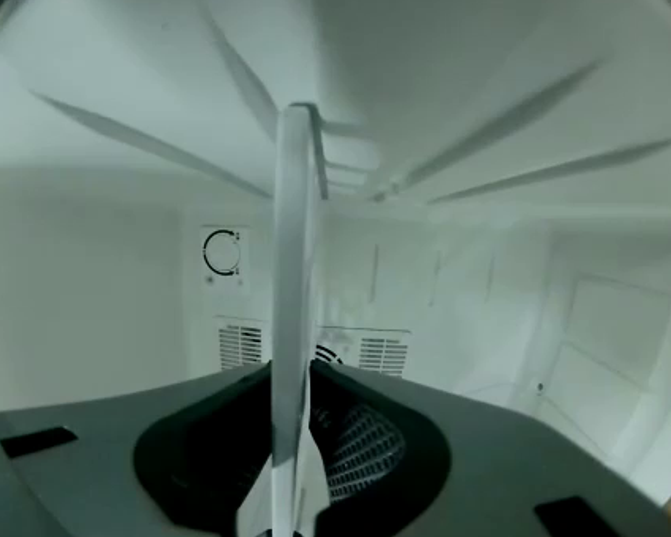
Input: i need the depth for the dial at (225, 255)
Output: approx. 212 mm
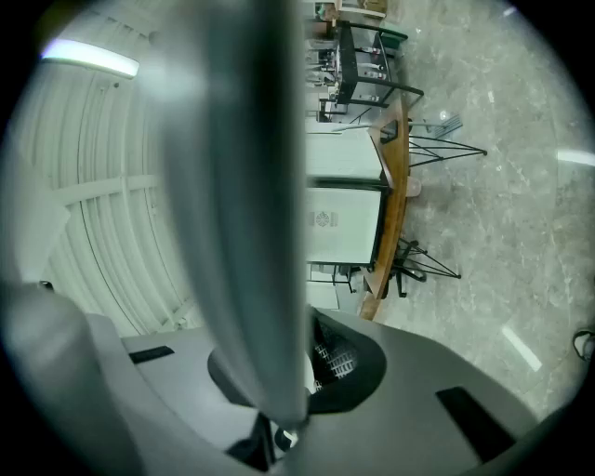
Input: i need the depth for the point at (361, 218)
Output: approx. 821 mm
